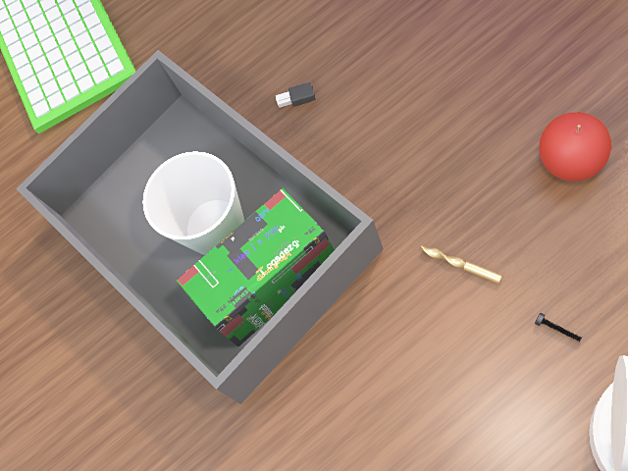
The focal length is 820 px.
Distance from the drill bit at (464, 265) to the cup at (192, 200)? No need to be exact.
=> 0.28 metres
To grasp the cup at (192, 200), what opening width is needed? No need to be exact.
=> 0.09 metres
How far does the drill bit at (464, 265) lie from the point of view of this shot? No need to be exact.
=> 0.76 metres
